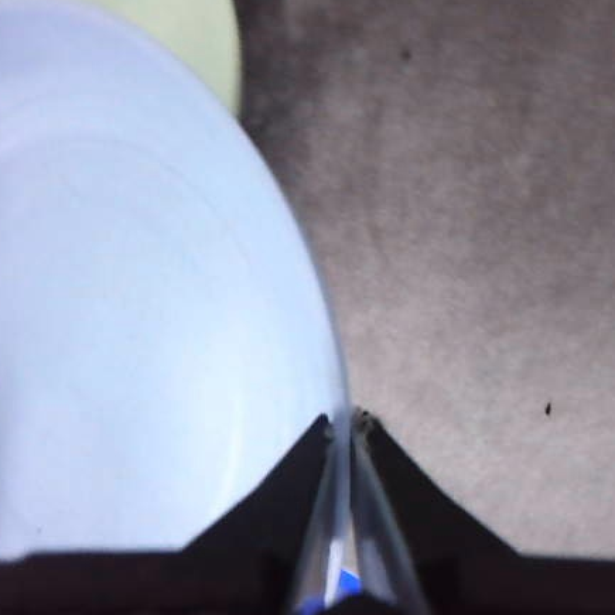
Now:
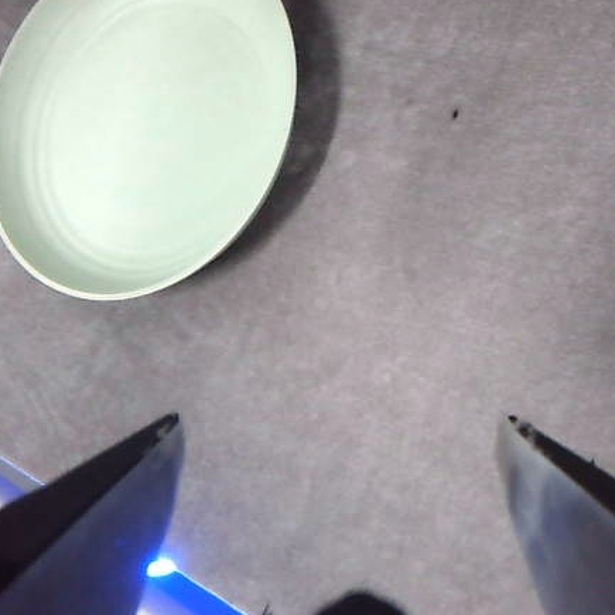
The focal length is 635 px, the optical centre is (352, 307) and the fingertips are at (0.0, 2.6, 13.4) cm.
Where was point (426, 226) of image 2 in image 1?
[387, 181]
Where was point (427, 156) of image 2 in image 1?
[382, 104]
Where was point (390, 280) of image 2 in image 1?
[357, 236]
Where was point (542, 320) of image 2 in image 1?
[500, 274]
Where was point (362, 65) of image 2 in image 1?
[308, 1]
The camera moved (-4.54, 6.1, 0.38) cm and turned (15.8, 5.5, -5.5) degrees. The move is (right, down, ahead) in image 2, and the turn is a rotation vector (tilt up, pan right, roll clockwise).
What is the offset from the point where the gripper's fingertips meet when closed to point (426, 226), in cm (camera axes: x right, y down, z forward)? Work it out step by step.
In image 1: (387, 181)
Lens distortion: small
With the camera's turn undone = (387, 181) rotated by (-15.8, -5.5, 5.5) degrees = (329, 359)
Parallax in y = 359 - 226 = 133 px
Pixels from centre = 359 - 307 = 52 px
Depth = (focal length × move down - pixels from centre × move ahead) / parallax = (635 × 6.1 - 52 × 0.38) / 133 = (3873.5 - 19.76) / 133 = 3853.74 / 133 = 29.0 cm
Right of the camera = (x - centre x) × depth / focal length = (426 - 352) × 29.0 / 635 = 3.4 cm
Down from the camera = (y - centre y) × depth / focal length = (226 - 307) × 29.0 / 635 = -3.7 cm
From the fingertips = (right, down, depth) - fingertips = (3.4, -3.7, 29.0) - (0.0, 2.6, 13.4) = (3.4, -6.3, 15.6) cm
Between the fingers? no
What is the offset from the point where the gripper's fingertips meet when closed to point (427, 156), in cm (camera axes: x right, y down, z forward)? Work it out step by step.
In image 1: (382, 104)
Lens distortion: small
With the camera's turn undone = (382, 104) rotated by (-15.8, -5.5, 5.5) degrees = (331, 286)
Parallax in y = 286 - 156 = 130 px
Pixels from centre = 286 - 307 = -21 px
Depth = (focal length × move down - pixels from centre × move ahead) / parallax = (635 × 6.1 - (-21) × 0.38) / 130 = (3873.5 - (-7.98)) / 130 = 3881.48 / 130 = 29.9 cm
Right of the camera = (x - centre x) × depth / focal length = (427 - 352) × 29.9 / 635 = 3.5 cm
Down from the camera = (y - centre y) × depth / focal length = (156 - 307) × 29.9 / 635 = -7.1 cm
From the fingertips = (right, down, depth) - fingertips = (3.5, -7.1, 29.9) - (0.0, 2.6, 13.4) = (3.5, -9.7, 16.5) cm
Between the fingers? no
